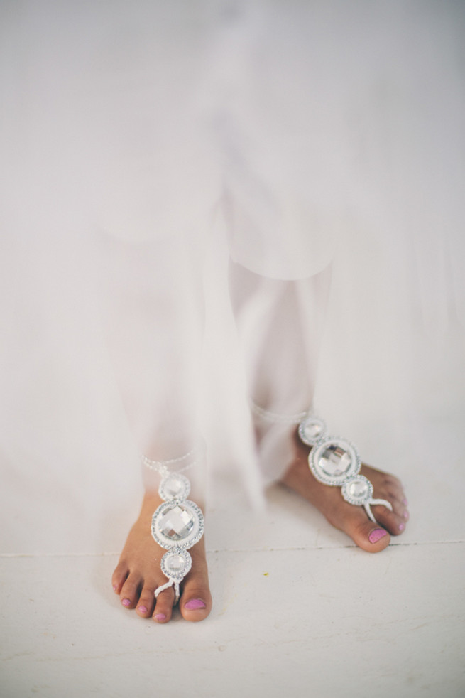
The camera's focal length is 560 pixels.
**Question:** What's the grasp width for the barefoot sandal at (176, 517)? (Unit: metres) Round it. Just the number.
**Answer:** 0.05

